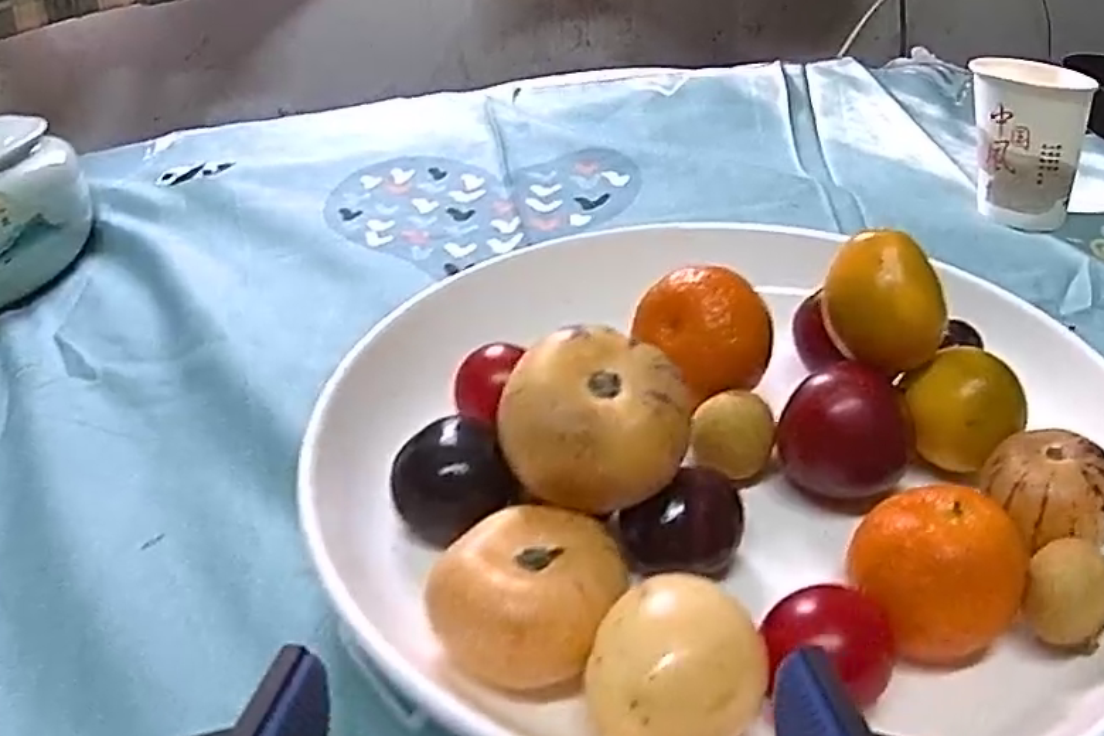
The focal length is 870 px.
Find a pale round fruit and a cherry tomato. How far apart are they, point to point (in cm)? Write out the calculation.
Pale round fruit: pixel (677, 670), depth: about 16.2 cm
Cherry tomato: pixel (834, 619), depth: about 17.6 cm
Gap in the image plane: about 3.7 cm
Depth gap = 17.6 - 16.2 = 1.4 cm
Total distance = sqrt(gap in the image plane^2 + depth gap^2) = sqrt(3.7^2 + 1.4^2) = 4.0 cm
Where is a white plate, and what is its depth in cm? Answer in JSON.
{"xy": [1024, 714], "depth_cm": 17.6}
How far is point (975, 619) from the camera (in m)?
0.183
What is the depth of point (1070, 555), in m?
0.184
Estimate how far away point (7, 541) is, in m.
0.253
